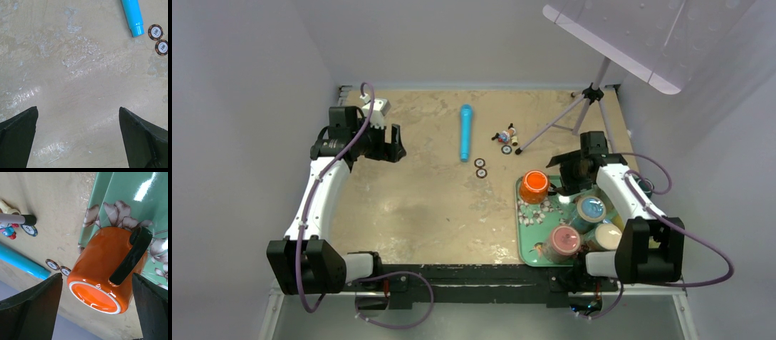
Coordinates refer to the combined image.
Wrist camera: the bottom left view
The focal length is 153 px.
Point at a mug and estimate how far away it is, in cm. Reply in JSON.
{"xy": [103, 273], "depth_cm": 16.2}
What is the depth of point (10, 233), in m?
0.297
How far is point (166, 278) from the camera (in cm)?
23.2
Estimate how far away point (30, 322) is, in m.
0.079
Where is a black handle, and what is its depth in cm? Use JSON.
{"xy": [130, 256], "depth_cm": 14.9}
